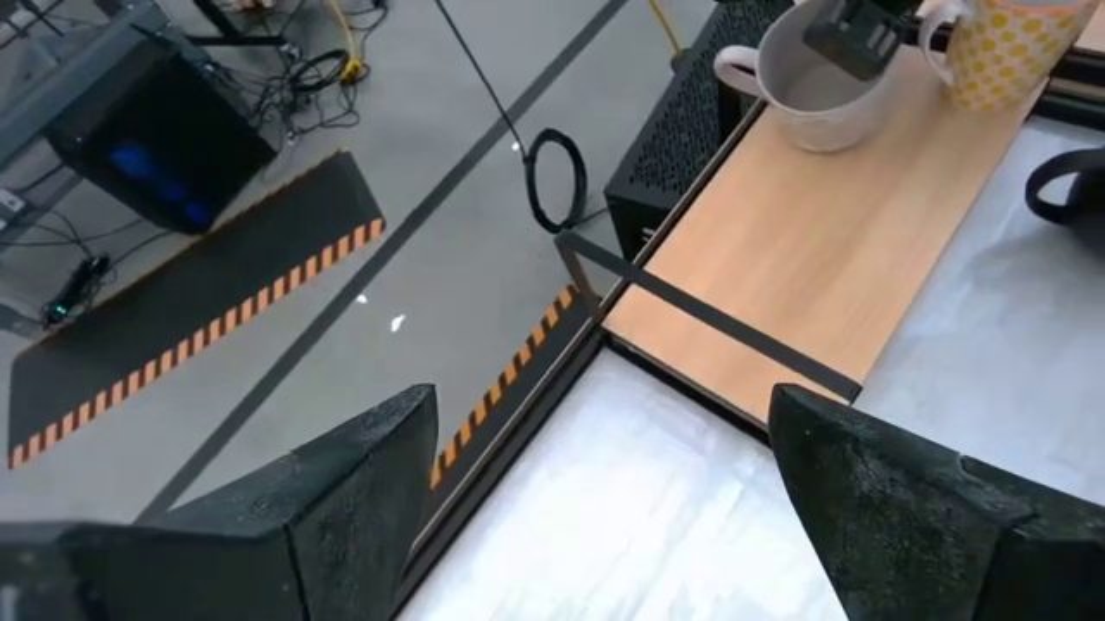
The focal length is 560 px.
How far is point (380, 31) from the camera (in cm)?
244.6
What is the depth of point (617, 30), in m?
2.02
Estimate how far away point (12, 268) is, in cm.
219.3
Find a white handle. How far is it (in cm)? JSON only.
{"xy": [734, 61], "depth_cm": 48.9}
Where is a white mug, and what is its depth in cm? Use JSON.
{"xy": [831, 126], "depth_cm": 45.8}
